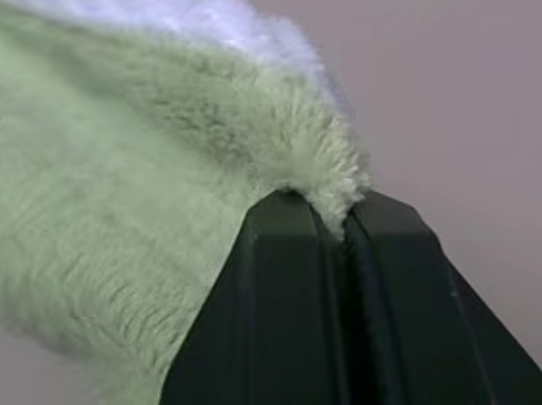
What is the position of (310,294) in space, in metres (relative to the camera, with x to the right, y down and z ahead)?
(0.004, 0.008, 0.072)

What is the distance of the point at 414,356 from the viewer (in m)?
0.066

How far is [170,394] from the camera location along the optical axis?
0.219 feet

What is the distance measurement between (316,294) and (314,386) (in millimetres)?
10

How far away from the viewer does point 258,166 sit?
0.098 meters

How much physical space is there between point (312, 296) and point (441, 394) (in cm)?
1.4

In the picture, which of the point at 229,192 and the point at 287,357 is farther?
the point at 229,192

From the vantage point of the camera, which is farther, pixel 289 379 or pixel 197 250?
pixel 197 250

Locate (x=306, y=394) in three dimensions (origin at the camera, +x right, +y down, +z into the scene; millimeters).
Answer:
(3, 15, 63)

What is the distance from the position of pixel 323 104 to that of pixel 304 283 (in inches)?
1.15

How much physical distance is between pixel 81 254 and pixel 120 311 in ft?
0.035

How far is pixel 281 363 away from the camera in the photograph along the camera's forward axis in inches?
2.56

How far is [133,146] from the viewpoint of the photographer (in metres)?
0.112

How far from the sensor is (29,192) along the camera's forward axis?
0.116 metres

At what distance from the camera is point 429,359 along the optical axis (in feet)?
0.216

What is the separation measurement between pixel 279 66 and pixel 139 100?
26 mm

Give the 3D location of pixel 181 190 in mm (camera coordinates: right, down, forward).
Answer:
(-13, -2, 107)

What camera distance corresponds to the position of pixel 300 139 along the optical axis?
9.3cm

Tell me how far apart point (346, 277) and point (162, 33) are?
0.048m

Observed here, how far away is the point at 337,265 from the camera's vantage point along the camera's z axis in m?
0.079
